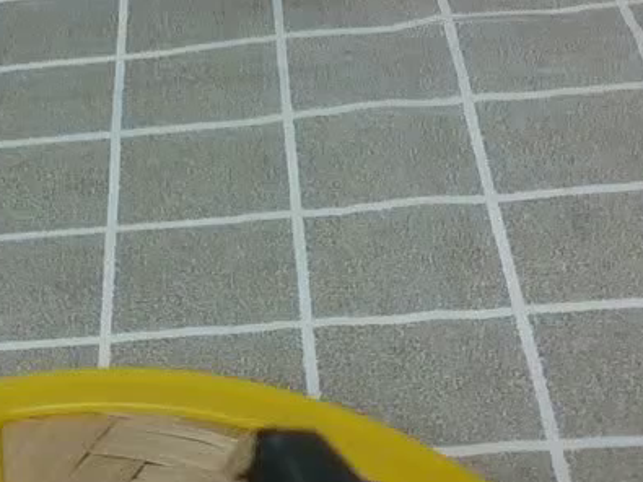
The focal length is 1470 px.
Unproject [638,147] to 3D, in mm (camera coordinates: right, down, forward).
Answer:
(77, -23, 381)

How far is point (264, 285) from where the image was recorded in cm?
35.2

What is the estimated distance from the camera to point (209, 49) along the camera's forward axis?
431mm

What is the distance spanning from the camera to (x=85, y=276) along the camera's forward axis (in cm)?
35.9

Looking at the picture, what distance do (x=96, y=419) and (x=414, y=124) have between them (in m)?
0.143

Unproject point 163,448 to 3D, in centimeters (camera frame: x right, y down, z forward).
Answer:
(-3.0, 4.0, 28.4)

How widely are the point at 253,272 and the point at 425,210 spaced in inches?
1.79

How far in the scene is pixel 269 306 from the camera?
1.139 ft

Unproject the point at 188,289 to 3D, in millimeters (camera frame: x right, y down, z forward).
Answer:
(-32, 12, 353)

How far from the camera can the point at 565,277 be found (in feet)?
1.143

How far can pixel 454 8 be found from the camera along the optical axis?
0.435 metres

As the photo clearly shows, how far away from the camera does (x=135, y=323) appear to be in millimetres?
345

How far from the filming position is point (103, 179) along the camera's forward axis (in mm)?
388

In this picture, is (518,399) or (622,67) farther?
(622,67)

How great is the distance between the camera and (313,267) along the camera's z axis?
35.6 cm

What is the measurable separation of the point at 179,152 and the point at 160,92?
29 mm

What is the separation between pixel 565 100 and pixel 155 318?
127 mm

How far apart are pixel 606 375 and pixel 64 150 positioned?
157 millimetres

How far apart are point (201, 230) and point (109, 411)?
0.086 metres
